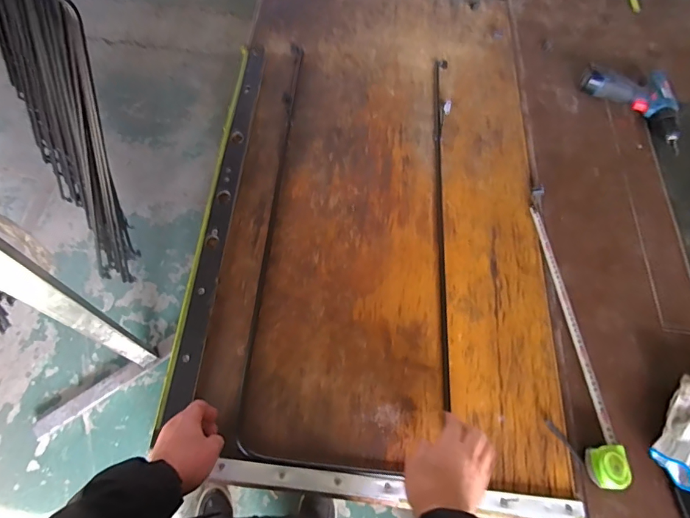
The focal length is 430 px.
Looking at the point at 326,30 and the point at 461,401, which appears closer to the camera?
the point at 461,401

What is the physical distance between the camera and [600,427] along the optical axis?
2.320ft

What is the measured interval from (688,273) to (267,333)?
0.791 m

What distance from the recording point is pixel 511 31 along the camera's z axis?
1098 mm

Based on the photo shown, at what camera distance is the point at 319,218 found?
83.0 cm

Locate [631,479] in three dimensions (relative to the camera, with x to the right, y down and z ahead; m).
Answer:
(0.414, 0.323, 0.664)

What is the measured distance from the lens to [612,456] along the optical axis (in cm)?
66.9

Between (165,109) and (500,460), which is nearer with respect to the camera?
(500,460)

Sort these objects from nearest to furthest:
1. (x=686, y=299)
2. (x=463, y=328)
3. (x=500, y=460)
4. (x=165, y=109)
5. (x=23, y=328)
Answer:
1. (x=500, y=460)
2. (x=463, y=328)
3. (x=686, y=299)
4. (x=23, y=328)
5. (x=165, y=109)

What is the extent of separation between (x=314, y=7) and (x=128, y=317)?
1124 millimetres

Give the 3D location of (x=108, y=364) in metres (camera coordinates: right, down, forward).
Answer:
(-0.802, 0.357, 1.368)

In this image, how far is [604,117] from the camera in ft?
3.305

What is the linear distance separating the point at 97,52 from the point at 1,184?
74.9 centimetres

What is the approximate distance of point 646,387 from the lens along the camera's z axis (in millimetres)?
747

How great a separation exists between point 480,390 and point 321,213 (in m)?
0.422

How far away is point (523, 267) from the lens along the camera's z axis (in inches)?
32.63

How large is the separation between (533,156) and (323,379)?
651 mm

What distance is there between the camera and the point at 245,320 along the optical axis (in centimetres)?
72.6

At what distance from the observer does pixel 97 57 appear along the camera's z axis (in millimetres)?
1846

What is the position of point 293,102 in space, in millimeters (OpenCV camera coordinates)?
(-117, -348, 938)

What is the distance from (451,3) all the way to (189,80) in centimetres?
131.5

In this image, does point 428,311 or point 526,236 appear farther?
point 526,236

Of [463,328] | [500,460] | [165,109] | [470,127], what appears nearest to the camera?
[500,460]
